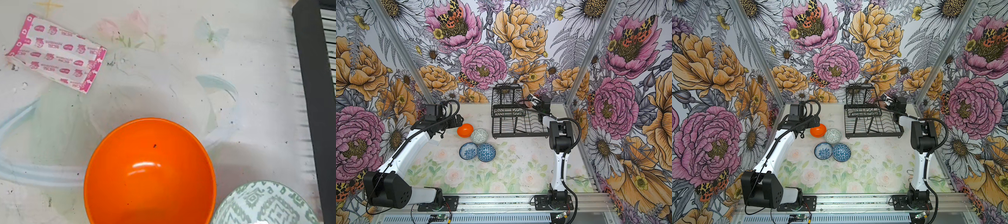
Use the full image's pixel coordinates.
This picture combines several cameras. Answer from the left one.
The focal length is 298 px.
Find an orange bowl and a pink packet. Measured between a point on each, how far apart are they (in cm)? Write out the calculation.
Orange bowl: pixel (148, 188), depth ≈ 30.3 cm
Pink packet: pixel (57, 52), depth ≈ 32.4 cm
Offset across the image ≈ 16.7 cm
Depth offset = 32.4 - 30.3 = 2.1 cm
Total distance = √(offset across the image² + depth offset²) = √(16.7² + 2.1²) = 16.8 cm
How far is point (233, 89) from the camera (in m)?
0.37
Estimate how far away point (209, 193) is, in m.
0.27
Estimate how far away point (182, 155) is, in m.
0.30
